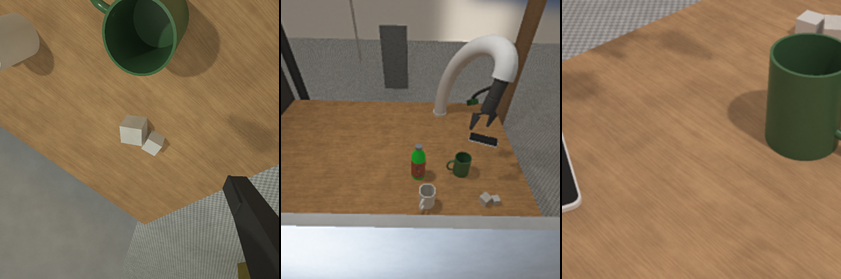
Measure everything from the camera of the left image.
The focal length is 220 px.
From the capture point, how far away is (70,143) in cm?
50.8

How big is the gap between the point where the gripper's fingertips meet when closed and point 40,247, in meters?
0.536

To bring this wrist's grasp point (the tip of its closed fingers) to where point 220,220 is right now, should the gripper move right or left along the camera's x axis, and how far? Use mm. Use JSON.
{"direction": "right", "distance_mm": 690}

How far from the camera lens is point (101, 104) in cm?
41.3

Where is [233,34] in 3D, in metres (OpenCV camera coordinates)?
(0.121, -0.135, 0.281)

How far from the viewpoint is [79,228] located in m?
0.597

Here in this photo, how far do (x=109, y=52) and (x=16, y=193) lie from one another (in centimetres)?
48.0

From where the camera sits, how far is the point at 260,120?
34.1cm

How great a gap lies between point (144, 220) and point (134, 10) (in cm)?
52.0

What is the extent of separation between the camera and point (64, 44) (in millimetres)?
357

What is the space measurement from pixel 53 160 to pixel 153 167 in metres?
0.273

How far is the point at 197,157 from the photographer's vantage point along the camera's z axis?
0.425 m

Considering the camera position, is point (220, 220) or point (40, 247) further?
point (220, 220)

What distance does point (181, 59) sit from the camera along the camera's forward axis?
12.57 inches

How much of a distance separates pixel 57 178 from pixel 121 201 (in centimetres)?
20.1

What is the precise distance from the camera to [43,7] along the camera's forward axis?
33.1 centimetres

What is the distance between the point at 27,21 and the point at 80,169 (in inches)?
13.32

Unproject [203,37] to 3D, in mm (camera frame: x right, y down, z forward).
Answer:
(86, -137, 293)

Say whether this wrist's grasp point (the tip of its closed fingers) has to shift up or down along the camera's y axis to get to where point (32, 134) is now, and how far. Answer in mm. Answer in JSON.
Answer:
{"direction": "up", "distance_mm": 32}

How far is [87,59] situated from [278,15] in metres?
0.272

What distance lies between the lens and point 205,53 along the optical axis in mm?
304

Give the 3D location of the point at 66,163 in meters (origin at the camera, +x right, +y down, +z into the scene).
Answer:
(-0.188, 0.062, 0.562)
